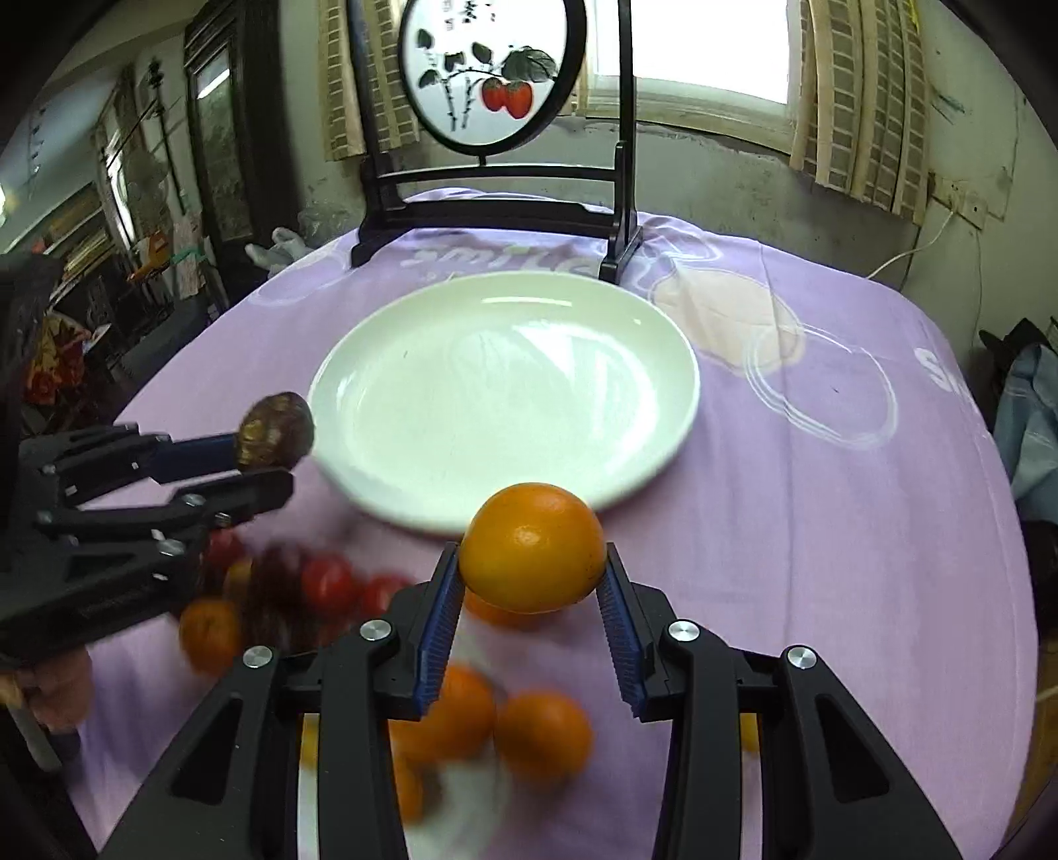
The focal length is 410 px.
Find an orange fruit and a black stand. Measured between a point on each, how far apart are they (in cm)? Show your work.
Orange fruit: at (534, 544), depth ≈ 10.0 cm
Black stand: at (391, 216), depth ≈ 48.5 cm
Gap across the image ≈ 40.7 cm
Depth gap = 48.5 - 10.0 = 38.5 cm
Straight-line distance = √(gap across the image² + depth gap²) = √(40.7² + 38.5²) = 56.0 cm
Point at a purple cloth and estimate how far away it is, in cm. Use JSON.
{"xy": [832, 506], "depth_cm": 19.7}
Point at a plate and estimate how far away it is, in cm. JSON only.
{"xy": [483, 384], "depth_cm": 27.8}
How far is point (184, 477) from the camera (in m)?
0.133
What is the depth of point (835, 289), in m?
0.352
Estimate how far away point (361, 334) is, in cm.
29.3
